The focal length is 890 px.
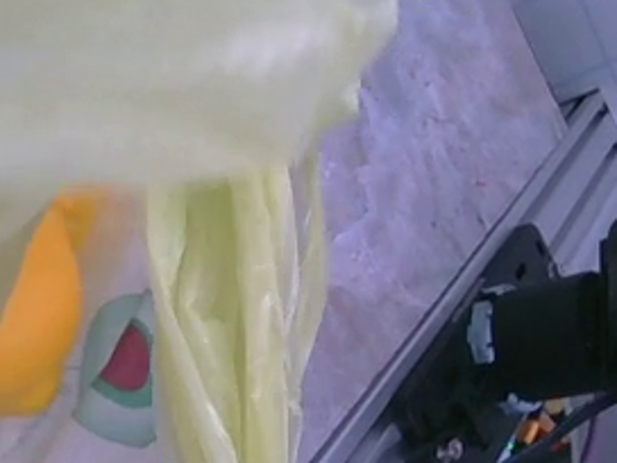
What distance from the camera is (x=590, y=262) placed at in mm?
631

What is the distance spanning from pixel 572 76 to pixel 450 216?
285 millimetres

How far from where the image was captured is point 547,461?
514 mm

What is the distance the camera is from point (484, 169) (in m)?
0.552

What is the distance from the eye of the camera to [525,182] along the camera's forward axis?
23.20 inches

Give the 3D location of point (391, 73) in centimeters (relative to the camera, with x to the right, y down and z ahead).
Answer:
(4.5, -8.6, 50.2)

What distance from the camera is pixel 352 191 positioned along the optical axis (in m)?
0.444

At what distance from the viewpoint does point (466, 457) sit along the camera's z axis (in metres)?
0.436

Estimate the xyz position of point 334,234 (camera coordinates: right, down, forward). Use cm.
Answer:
(1.2, 0.2, 42.4)

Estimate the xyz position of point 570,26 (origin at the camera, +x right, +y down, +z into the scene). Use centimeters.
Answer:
(20.1, -15.7, 71.7)

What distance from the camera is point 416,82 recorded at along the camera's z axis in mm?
519

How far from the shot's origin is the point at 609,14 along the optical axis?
70.1cm

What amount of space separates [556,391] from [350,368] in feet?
0.386

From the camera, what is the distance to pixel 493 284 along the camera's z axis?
0.506 meters
